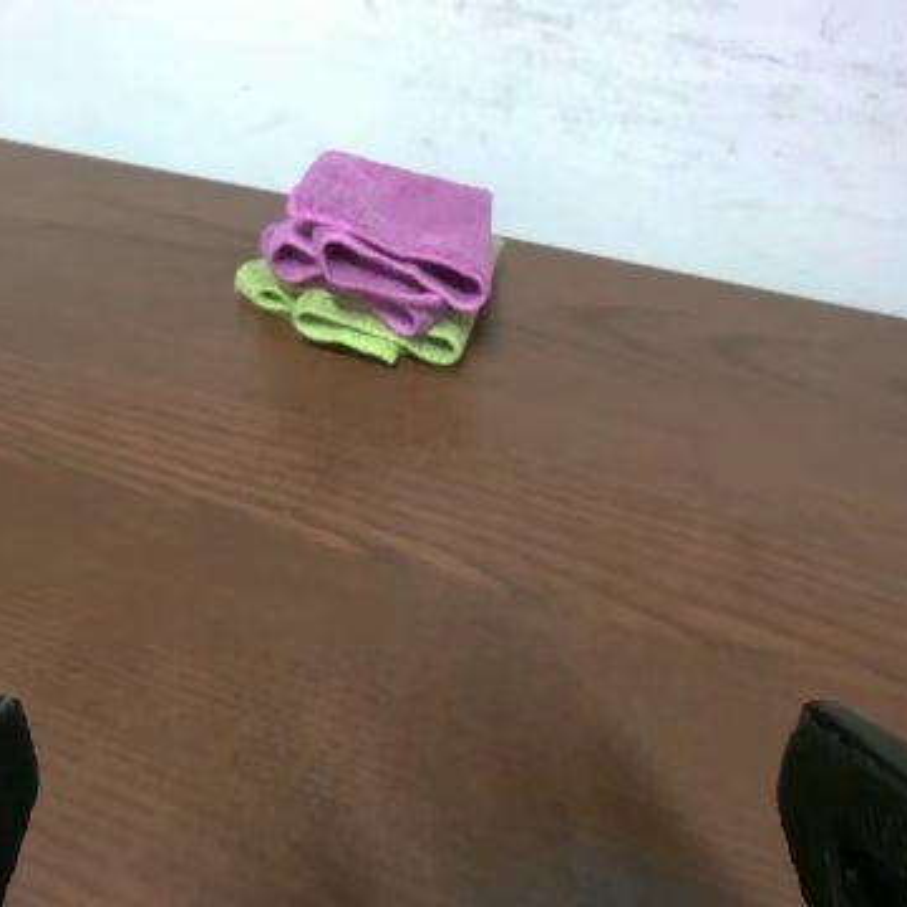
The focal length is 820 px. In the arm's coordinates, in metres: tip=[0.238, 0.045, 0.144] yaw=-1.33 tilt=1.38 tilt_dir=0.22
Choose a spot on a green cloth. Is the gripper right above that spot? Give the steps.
Green cloth: pixel (331, 318)
Going straight down, the gripper lands: below the picture
Offset right in the picture ~ -0.025 m
Offset up in the picture ~ 0.345 m
Picture right, in the arm's axes = (cos(yaw), sin(yaw)) = (cos(-1.33), sin(-1.33)) = (0.238, -0.971)
Picture up, in the arm's axes = (-sin(yaw), cos(yaw)) = (0.971, 0.238)
Move = offset right * picture right + offset up * picture up = -0.025 * (0.238, -0.971) + 0.345 * (0.971, 0.238) = (0.329, 0.106) m
Target = tip + move = (0.238, 0.045) + (0.329, 0.106) = (0.567, 0.151) m
Length of the move = sqrt(0.329**2 + 0.106**2) = 0.346 m
Lined up (within 0.02 m)? 0.346 >= 0.02, so no
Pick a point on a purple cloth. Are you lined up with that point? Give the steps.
Purple cloth: pixel (381, 238)
Going straight down, the gripper lands: below the picture
Offset right in the picture ~ -0.002 m
Offset up in the picture ~ 0.358 m
Picture right, in the arm's axes = (cos(yaw), sin(yaw)) = (cos(-1.33), sin(-1.33)) = (0.238, -0.971)
Picture up, in the arm's axes = (-sin(yaw), cos(yaw)) = (0.971, 0.238)
Move = offset right * picture right + offset up * picture up = -0.002 * (0.238, -0.971) + 0.358 * (0.971, 0.238) = (0.347, 0.087) m
Target = tip + move = (0.238, 0.045) + (0.347, 0.087) = (0.585, 0.132) m
Length of the move = sqrt(0.347**2 + 0.087**2) = 0.358 m
Lined up (within 0.02 m)? 0.358 >= 0.02, so no
